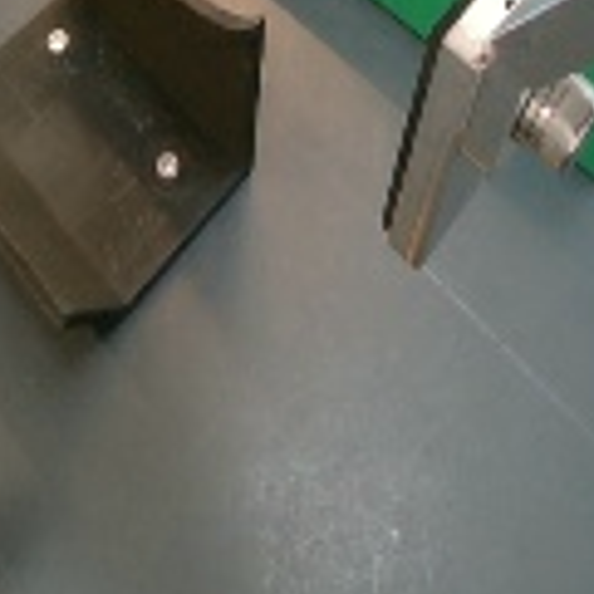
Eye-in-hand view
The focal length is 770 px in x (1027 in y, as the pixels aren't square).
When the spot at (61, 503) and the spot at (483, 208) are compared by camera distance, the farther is the spot at (483, 208).
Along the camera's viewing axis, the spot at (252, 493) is 29.2 cm out.
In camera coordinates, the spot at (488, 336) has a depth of 32.6 cm.
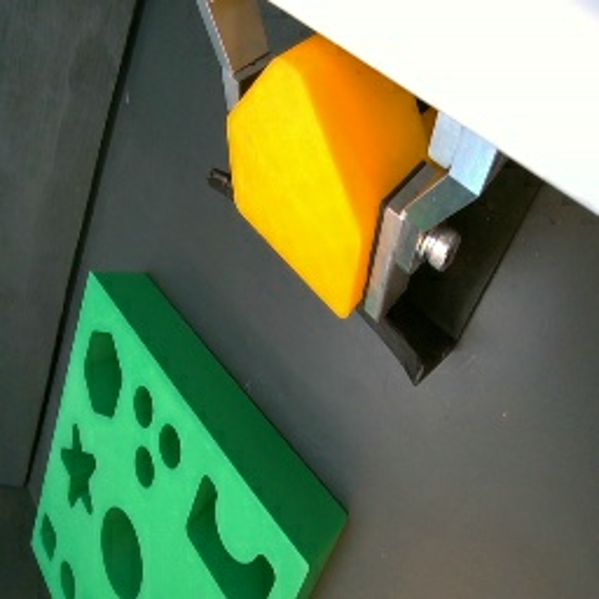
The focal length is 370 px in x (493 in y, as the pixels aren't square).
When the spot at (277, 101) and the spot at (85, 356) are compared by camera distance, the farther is the spot at (85, 356).
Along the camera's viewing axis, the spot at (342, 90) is 11.5 cm out.
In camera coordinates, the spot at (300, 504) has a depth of 21.1 cm.
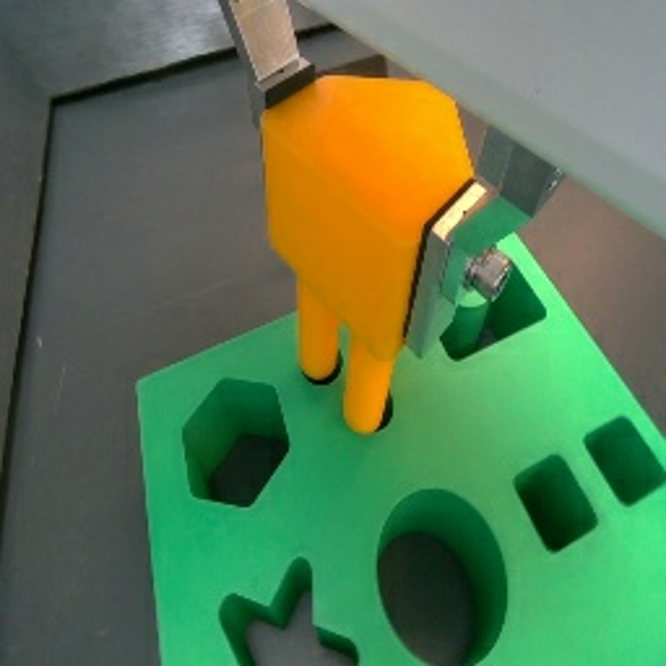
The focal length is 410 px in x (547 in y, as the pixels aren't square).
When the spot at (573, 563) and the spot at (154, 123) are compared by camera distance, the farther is the spot at (154, 123).
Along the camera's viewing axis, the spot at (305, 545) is 17.3 cm out.
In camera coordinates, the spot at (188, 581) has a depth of 16.8 cm.
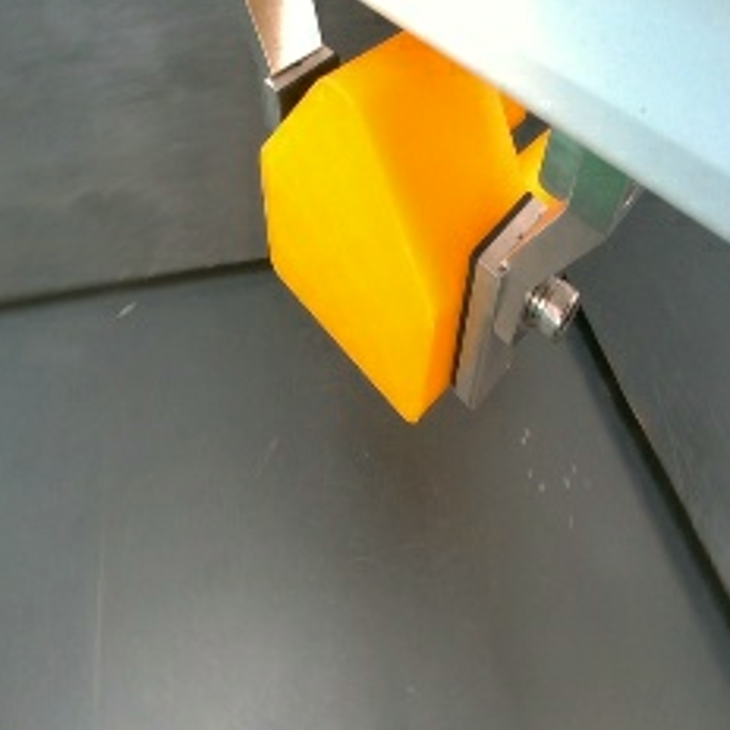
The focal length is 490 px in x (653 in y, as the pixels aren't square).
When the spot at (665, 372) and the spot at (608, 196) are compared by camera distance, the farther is the spot at (665, 372).
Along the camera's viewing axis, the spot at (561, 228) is 10.0 cm out.
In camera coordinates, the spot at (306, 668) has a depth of 18.7 cm.
